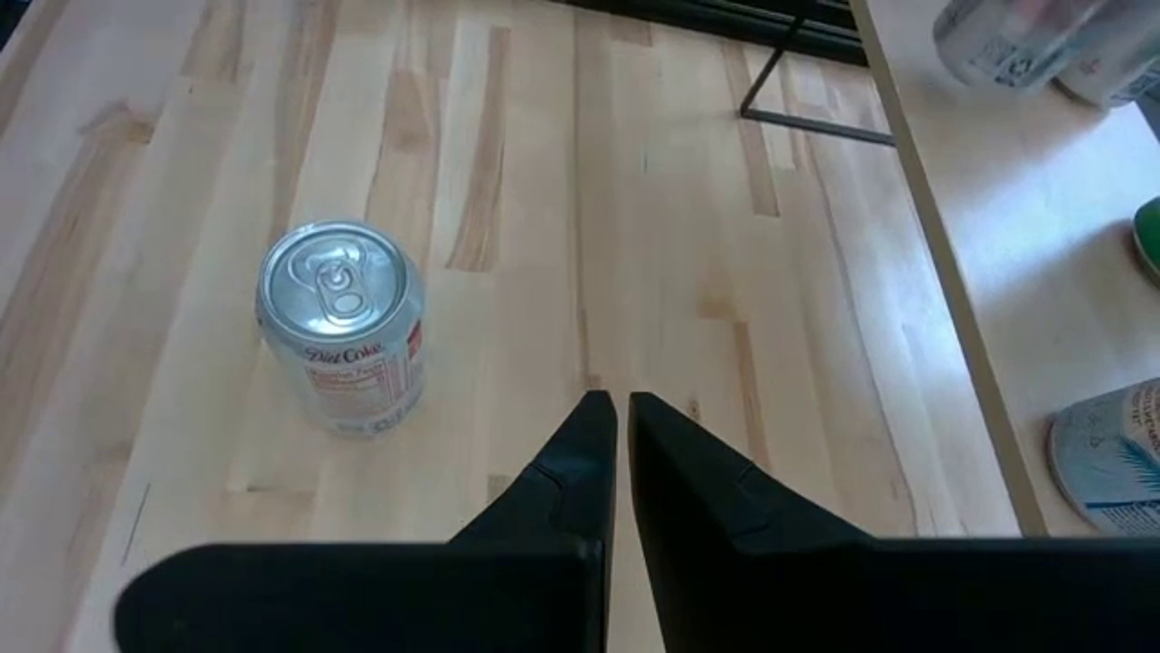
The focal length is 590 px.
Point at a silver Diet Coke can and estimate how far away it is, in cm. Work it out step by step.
Location: (339, 287)
Endpoints: (263, 328), (421, 328)
Apparent size = 421 - 263 = 158 px
Actual size ~ 5.7 cm
Depth = focal length * actual size / apparent size = 590 * 5.7 / 158 = 21.3 cm
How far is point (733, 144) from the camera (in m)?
0.49
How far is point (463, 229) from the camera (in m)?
0.39
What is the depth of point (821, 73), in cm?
55.9
